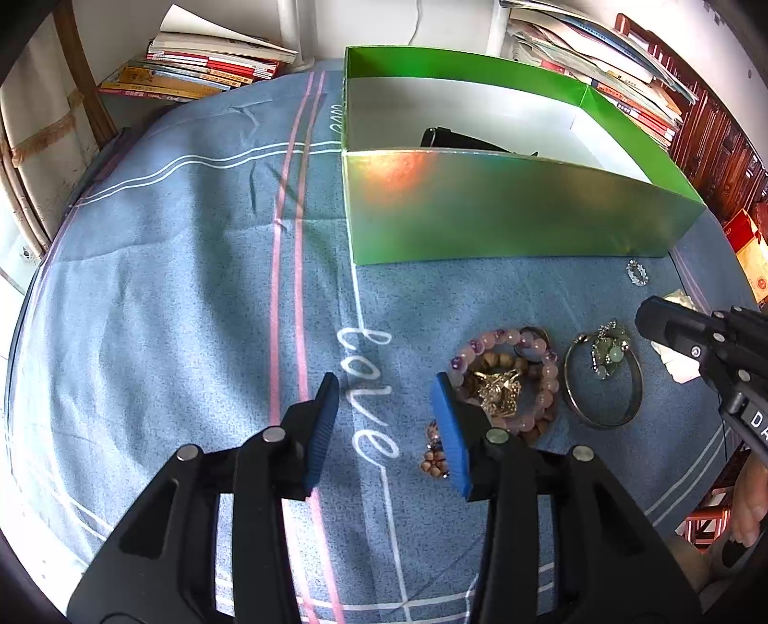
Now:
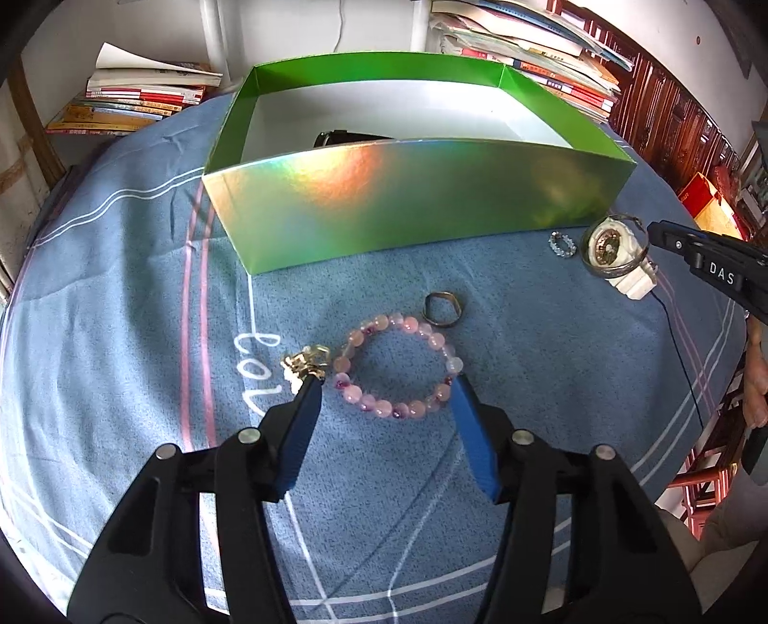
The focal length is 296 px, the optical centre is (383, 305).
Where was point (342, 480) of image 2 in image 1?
[447, 485]
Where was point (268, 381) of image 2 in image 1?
[376, 381]
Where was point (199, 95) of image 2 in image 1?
[272, 70]
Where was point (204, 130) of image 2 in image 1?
[279, 105]
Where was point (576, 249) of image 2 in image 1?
[648, 279]
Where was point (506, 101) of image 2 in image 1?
[587, 122]
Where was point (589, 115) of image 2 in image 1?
[655, 144]
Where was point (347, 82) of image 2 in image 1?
[439, 79]
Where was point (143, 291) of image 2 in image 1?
[219, 266]
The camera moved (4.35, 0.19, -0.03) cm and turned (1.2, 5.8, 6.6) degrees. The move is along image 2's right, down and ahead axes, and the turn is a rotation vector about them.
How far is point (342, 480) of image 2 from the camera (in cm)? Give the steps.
Same point in image 1: (447, 485)
Lens distortion: too large to triangulate
Estimated depth ≈ 11.2 cm
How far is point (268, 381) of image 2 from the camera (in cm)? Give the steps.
Same point in image 1: (376, 381)
Lens distortion: too large to triangulate
Estimated depth ≈ 13.3 cm
